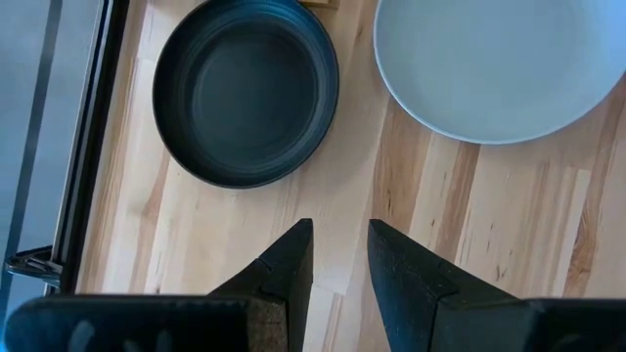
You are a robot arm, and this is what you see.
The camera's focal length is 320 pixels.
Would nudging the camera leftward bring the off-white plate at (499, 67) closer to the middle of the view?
no
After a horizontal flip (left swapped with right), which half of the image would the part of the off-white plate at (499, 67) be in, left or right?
left
